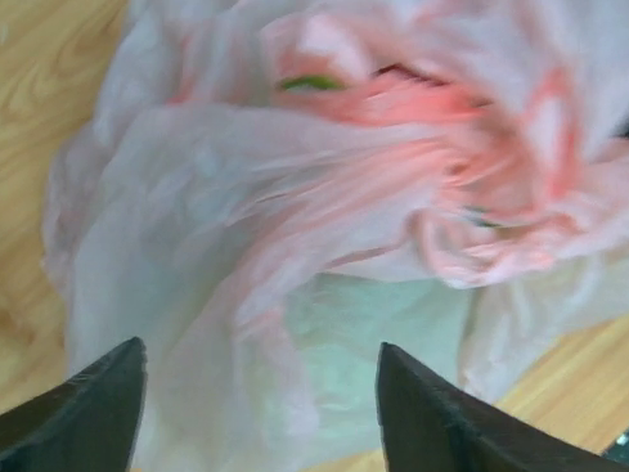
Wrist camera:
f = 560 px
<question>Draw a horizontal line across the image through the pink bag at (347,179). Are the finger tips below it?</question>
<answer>yes</answer>
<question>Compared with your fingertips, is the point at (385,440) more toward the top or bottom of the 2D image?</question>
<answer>bottom</answer>
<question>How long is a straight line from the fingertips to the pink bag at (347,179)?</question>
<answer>2.4 in</answer>
